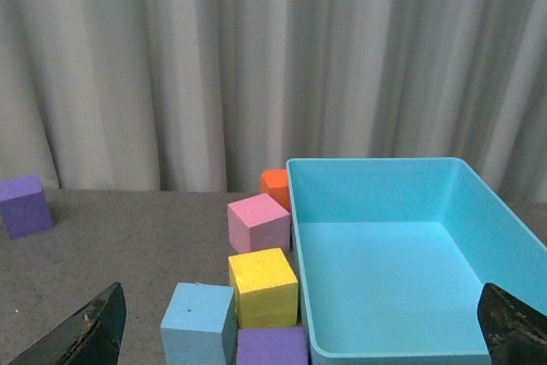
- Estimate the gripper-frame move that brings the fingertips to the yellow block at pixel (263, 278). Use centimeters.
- 0.4 centimeters left, 21.9 centimeters down and 26.1 centimeters forward
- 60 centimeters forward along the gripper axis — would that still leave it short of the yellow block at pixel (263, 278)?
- Nope
